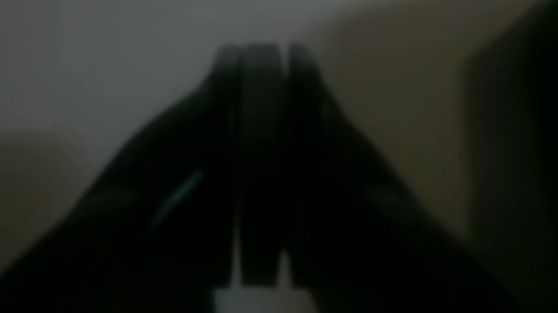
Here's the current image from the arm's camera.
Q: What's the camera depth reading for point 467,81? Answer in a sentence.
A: It's roughly 0.146 metres from the lens.
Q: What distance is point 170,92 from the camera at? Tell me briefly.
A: Roughly 0.144 metres from the viewpoint.
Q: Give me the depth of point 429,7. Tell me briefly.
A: Estimated at 0.146 metres.
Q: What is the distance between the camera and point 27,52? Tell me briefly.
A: 0.143 metres from the camera.
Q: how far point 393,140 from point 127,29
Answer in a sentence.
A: That's roughly 0.075 metres.
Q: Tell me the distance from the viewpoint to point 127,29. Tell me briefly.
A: Depth: 0.144 metres.
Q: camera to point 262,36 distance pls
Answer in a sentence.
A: I'd say 0.145 metres.
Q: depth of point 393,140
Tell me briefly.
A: 0.145 metres, roughly.
